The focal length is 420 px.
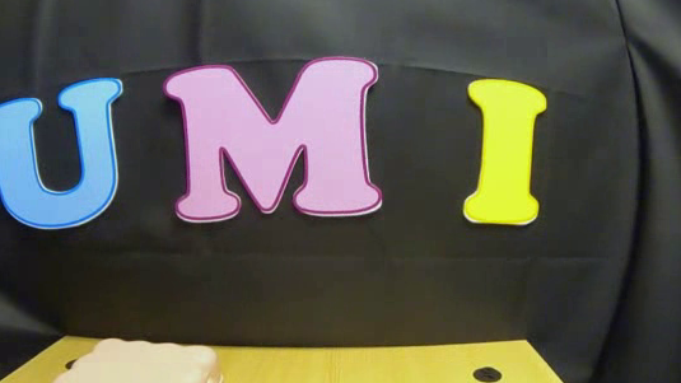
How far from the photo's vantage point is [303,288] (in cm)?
74.0

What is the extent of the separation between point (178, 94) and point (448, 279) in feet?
2.044

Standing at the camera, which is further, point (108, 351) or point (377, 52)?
point (377, 52)

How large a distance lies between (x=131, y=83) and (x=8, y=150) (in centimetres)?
29.1

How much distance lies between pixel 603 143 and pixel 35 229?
120.1 cm

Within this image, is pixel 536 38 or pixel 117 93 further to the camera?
pixel 536 38

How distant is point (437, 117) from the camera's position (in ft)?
2.320

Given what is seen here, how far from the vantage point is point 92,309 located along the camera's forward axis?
0.722 m

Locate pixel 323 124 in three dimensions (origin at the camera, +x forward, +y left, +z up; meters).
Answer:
(0.684, 0.025, 0.131)

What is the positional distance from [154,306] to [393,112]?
62.9cm

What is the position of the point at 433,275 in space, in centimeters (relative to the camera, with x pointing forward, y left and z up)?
(74.7, -17.9, -17.3)

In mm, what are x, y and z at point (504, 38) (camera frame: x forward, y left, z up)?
(704, -322, 354)

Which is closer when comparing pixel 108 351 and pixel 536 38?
pixel 108 351

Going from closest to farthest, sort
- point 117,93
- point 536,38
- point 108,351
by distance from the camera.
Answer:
point 108,351 → point 117,93 → point 536,38

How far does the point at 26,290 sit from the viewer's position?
2.245 feet

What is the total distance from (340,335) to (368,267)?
17.9cm

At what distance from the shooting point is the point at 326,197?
70.2 cm

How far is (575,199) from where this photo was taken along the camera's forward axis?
0.747 metres

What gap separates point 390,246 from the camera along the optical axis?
0.730m

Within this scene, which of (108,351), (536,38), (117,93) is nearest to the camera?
(108,351)

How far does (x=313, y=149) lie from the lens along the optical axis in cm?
68.8

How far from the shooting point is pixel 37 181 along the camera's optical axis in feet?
2.054

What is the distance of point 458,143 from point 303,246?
352mm
